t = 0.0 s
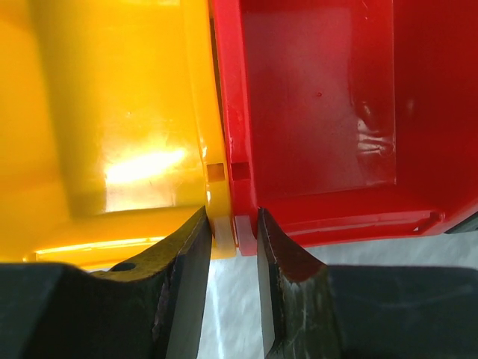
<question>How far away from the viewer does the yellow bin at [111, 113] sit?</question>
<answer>In camera coordinates, the yellow bin at [111, 113] has a depth of 181mm.</answer>
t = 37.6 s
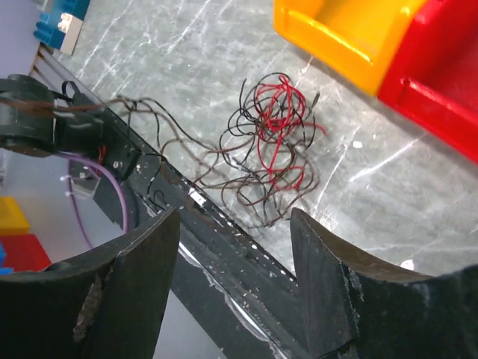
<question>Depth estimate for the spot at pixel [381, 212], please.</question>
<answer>In camera coordinates, the spot at pixel [381, 212] has a depth of 245mm.</answer>
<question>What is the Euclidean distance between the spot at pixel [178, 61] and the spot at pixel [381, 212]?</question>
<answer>The 3D distance between the spot at pixel [178, 61] and the spot at pixel [381, 212] comes to 303mm.</answer>
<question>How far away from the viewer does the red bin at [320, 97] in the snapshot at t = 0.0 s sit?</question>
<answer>The camera's distance to the red bin at [320, 97] in the snapshot at t = 0.0 s comes out to 186mm.</answer>
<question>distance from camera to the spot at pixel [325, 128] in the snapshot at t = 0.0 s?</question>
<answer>The depth of the spot at pixel [325, 128] in the snapshot at t = 0.0 s is 189mm.</answer>
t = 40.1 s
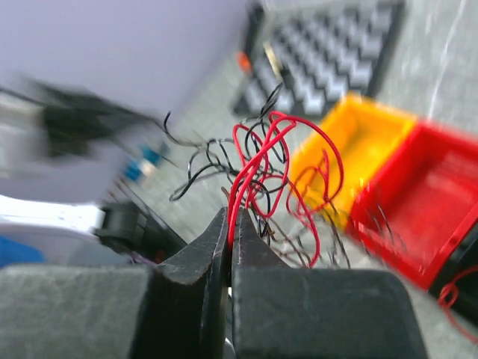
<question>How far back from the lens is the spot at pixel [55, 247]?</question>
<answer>Looking through the camera, the spot at pixel [55, 247] is about 778mm away.</answer>
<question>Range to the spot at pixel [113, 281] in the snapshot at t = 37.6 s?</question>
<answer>The spot at pixel [113, 281] in the snapshot at t = 37.6 s lies at roughly 75mm from the camera.</answer>
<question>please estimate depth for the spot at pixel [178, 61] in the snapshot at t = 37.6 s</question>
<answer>The distance between the lens and the spot at pixel [178, 61] in the snapshot at t = 37.6 s is 383mm.</answer>
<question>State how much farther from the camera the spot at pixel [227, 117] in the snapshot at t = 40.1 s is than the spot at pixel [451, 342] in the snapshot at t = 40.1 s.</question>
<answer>The front-to-back separation from the spot at pixel [451, 342] in the snapshot at t = 40.1 s back to the spot at pixel [227, 117] in the snapshot at t = 40.1 s is 393mm.</answer>
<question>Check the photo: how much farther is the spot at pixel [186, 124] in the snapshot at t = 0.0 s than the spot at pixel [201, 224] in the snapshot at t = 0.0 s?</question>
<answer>The depth gap between the spot at pixel [201, 224] in the snapshot at t = 0.0 s and the farther spot at pixel [186, 124] in the snapshot at t = 0.0 s is 67mm.</answer>
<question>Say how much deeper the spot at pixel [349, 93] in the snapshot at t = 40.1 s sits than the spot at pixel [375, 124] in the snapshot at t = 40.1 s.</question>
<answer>The depth offset of the spot at pixel [349, 93] in the snapshot at t = 40.1 s relative to the spot at pixel [375, 124] in the snapshot at t = 40.1 s is 80mm.</answer>
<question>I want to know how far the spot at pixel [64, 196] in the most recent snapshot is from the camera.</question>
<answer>The scene depth at the spot at pixel [64, 196] in the most recent snapshot is 751mm.</answer>
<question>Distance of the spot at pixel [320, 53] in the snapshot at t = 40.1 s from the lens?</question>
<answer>In camera coordinates, the spot at pixel [320, 53] in the snapshot at t = 40.1 s has a depth of 637mm.</answer>
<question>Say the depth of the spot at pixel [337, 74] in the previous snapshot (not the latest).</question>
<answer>The distance from the camera to the spot at pixel [337, 74] in the previous snapshot (not the latest) is 273mm.</answer>
